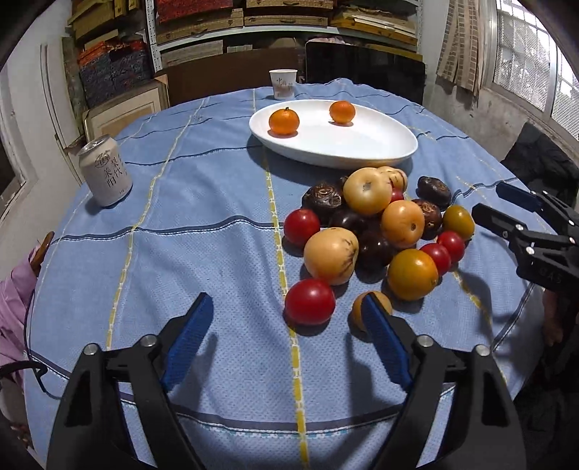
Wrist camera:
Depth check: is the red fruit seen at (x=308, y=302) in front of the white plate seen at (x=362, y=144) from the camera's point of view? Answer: yes
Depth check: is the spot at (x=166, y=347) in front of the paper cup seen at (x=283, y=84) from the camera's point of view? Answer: yes
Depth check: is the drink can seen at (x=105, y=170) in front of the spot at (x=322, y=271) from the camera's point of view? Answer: no
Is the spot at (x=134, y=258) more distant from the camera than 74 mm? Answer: yes
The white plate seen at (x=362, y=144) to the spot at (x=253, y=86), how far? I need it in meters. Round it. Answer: It comes to 1.20 m.
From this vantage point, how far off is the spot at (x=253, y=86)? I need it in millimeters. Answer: Roughly 1137 mm.
